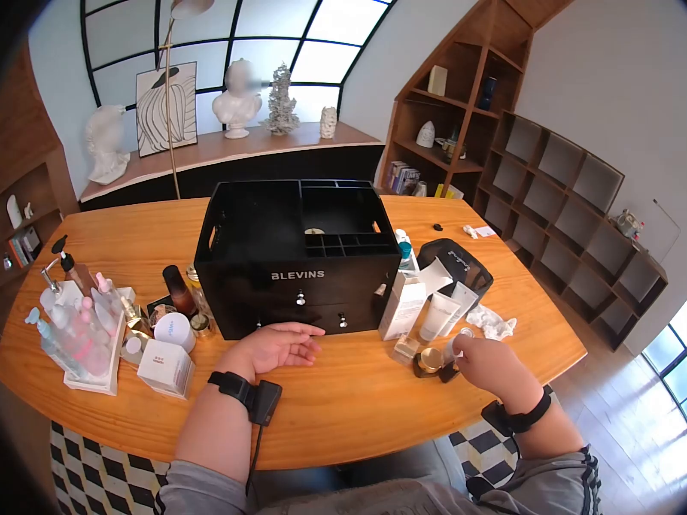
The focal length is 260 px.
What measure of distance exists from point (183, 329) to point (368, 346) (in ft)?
1.11

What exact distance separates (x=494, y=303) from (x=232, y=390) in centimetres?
61.1

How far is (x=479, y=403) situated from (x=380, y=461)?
224 millimetres

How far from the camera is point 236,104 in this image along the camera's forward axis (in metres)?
1.86

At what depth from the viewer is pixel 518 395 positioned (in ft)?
0.86

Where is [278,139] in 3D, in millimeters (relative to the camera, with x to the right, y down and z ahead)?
(-580, -1013, 2070)

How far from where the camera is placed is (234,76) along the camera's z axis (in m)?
1.67

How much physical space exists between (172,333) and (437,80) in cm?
220.1

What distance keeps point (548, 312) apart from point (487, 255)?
27.0 centimetres

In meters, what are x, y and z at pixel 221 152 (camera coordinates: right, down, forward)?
(-1.097, -0.914, 2.027)

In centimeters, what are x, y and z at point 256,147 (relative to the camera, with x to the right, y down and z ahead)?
(-73.1, -89.5, 196.1)

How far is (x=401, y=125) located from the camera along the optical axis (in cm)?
211.0

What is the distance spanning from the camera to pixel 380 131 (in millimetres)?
2210

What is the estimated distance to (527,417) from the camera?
0.25 metres

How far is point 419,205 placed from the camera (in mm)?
905

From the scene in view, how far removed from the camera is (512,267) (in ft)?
2.32

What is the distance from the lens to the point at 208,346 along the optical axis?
415 mm

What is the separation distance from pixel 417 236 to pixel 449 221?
0.20 m
